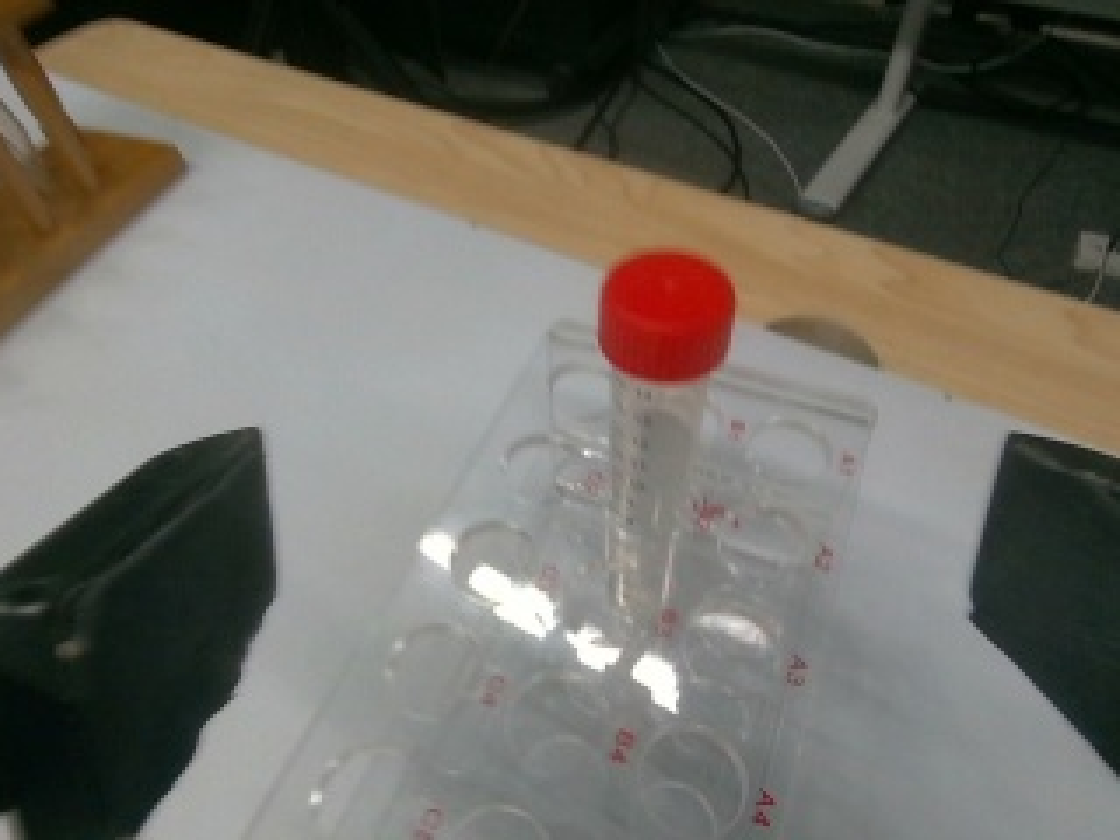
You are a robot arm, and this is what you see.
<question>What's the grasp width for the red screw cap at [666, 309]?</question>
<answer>approx. 2.0 centimeters</answer>
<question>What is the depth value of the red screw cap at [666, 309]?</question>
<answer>approx. 11.2 centimeters</answer>
